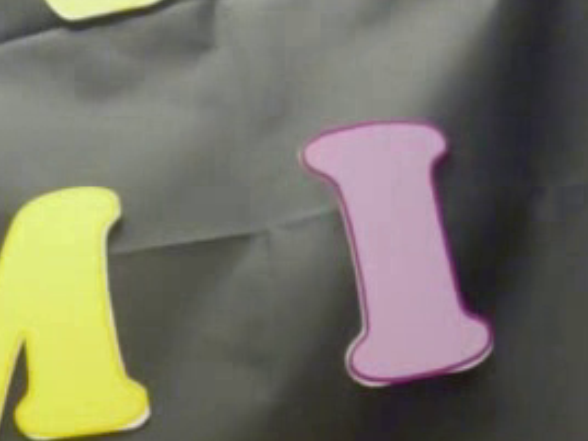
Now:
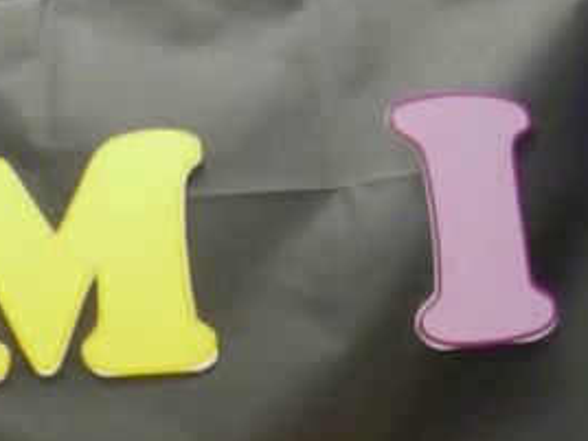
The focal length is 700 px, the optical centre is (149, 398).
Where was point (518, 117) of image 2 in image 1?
[434, 140]
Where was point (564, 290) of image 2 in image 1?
[497, 313]
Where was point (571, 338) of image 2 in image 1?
[509, 361]
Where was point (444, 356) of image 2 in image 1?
[378, 393]
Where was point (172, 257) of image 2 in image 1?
[98, 316]
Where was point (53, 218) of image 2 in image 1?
out of view
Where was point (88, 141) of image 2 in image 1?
[10, 203]
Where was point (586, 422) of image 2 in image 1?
out of view
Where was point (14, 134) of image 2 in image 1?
out of view
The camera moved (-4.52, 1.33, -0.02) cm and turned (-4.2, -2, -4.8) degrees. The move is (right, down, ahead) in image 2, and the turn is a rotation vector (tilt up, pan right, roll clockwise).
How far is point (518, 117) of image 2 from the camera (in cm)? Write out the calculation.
Same point in image 1: (434, 140)
Lens distortion: too large to triangulate
Depth by eye ≈ 65.1 cm
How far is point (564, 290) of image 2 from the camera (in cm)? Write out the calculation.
Same point in image 1: (497, 313)
Lens distortion: too large to triangulate
Depth by eye ≈ 63.4 cm
